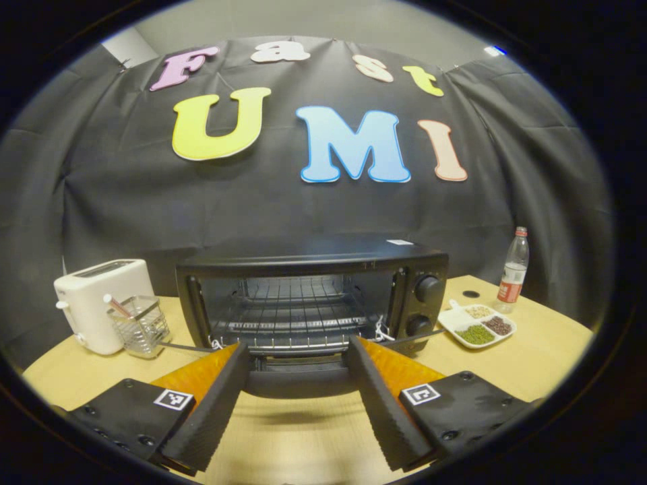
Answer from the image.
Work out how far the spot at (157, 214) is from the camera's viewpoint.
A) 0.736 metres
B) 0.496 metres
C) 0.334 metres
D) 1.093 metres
B

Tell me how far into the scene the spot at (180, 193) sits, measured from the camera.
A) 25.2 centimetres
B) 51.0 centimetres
B

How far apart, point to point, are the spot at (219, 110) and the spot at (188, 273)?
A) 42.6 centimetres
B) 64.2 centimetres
B

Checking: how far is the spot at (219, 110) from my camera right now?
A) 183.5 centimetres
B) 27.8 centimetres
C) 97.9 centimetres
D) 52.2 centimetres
D

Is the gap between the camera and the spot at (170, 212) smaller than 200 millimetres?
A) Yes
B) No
B

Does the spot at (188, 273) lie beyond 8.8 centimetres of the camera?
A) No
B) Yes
B

